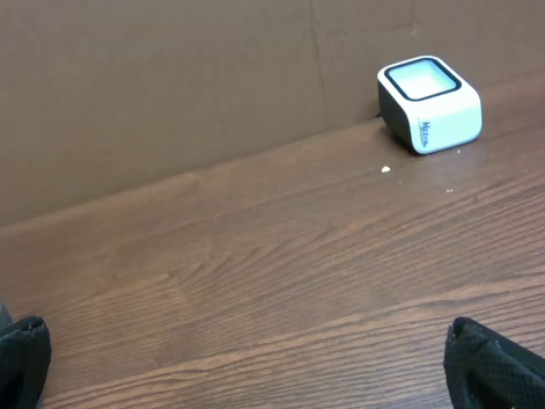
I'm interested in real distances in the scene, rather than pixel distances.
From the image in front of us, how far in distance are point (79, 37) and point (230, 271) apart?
413 millimetres

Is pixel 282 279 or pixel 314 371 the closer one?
pixel 314 371

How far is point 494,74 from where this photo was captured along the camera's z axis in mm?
632

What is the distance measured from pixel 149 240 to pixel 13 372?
1.321 feet

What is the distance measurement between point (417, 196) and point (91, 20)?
0.492 meters

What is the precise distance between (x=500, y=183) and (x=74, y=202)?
627mm

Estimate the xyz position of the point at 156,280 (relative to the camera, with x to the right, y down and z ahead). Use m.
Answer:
(-0.124, 0.082, 0.395)

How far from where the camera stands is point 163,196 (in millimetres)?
567

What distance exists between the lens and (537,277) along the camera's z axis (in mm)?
299

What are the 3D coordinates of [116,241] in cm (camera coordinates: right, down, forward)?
(-20.8, 5.0, 48.6)

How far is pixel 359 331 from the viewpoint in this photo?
0.290 meters

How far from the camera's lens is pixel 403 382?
0.250 meters

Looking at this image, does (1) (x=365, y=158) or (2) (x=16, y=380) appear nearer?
(2) (x=16, y=380)

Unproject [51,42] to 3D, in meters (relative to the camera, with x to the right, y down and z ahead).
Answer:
(-0.320, -0.235, 0.516)

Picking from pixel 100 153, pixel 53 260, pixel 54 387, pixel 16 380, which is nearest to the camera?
pixel 16 380

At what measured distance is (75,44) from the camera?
52.3 cm

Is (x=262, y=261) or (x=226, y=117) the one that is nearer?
(x=262, y=261)

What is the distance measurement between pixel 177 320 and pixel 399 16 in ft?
1.725

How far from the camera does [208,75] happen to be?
1.872 feet

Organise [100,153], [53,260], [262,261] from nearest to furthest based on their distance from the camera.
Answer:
[262,261], [53,260], [100,153]

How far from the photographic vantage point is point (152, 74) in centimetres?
55.8

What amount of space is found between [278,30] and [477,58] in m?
0.320

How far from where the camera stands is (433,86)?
1.622 feet
